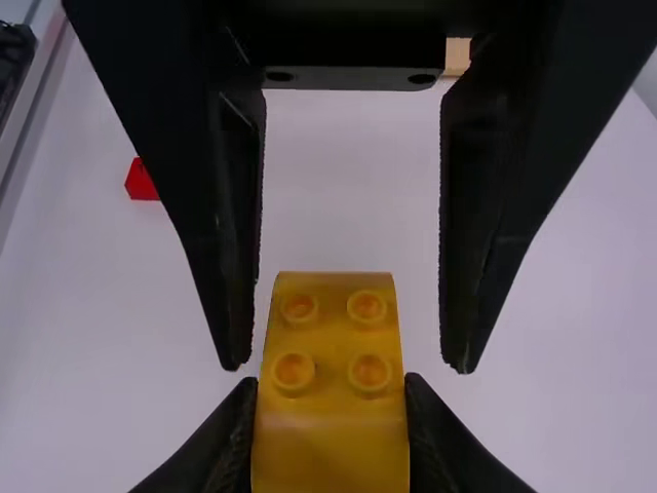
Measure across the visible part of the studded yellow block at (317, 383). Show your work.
Actual size ≈ 3.0 cm
Endpoints: (260, 383), (402, 383)
Size in pixels = 402 - 260 = 142 px
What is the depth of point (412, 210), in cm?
36.2
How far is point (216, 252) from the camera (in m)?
0.07
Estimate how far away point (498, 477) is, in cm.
5.4
